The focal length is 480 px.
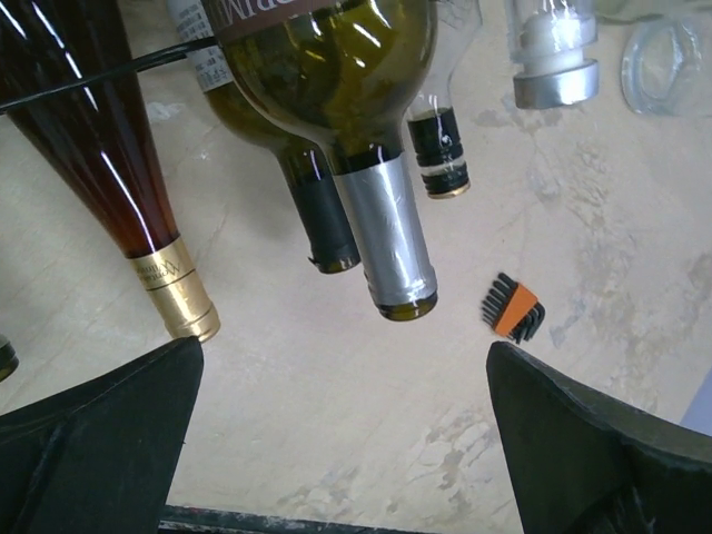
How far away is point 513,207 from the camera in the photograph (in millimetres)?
417

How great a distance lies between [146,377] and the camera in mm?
111

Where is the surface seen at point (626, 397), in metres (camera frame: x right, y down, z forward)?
(0.342, 0.165, 0.593)

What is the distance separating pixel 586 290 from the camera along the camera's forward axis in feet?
1.624

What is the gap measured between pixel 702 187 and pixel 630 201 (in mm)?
127

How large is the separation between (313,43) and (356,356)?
287 mm

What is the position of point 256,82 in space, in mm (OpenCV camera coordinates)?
(-31, -57, 150)

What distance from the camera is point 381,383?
0.409 metres

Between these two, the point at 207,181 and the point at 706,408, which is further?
the point at 706,408

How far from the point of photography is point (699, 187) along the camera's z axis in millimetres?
532

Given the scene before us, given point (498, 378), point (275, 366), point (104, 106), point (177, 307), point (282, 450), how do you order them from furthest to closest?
1. point (282, 450)
2. point (275, 366)
3. point (177, 307)
4. point (104, 106)
5. point (498, 378)

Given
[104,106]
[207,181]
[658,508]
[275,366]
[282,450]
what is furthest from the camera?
[282,450]

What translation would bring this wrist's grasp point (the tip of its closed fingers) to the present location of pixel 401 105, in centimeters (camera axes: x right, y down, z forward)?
(1.9, -8.0, 1.5)

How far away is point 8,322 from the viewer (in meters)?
0.276

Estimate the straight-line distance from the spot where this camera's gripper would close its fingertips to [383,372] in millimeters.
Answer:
268

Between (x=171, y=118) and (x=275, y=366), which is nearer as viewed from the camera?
(x=171, y=118)

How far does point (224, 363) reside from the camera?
0.341 metres

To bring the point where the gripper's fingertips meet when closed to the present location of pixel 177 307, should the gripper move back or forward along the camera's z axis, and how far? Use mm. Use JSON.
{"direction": "forward", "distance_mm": 117}

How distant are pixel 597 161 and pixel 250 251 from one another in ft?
1.102

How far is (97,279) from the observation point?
290mm

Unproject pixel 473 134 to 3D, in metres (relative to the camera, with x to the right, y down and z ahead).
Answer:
(0.093, -0.105, 0.377)

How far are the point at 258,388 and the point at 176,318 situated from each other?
4.50 inches

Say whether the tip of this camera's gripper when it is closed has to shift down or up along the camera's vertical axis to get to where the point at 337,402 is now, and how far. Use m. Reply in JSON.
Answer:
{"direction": "down", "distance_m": 0.086}

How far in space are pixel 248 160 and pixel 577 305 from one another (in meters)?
0.371

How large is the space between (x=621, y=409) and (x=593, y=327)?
480mm

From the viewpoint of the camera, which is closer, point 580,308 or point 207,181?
point 207,181

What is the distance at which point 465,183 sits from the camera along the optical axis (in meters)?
0.301
